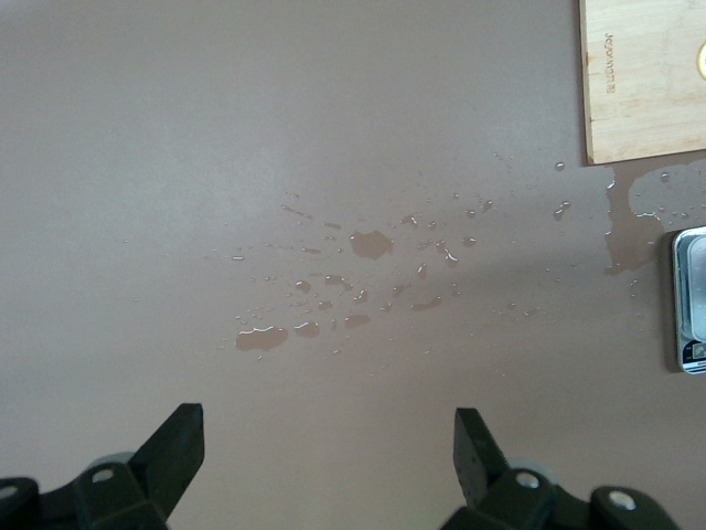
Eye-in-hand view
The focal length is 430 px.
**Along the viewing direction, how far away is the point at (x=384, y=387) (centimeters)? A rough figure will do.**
61 centimeters.

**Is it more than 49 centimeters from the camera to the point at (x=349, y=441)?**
Yes.

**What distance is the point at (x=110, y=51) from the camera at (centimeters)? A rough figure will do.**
53 centimeters.

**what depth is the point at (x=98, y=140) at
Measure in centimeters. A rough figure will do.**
55 centimeters.

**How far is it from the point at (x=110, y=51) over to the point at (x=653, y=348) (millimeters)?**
828 millimeters.

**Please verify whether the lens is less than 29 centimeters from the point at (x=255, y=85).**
No.

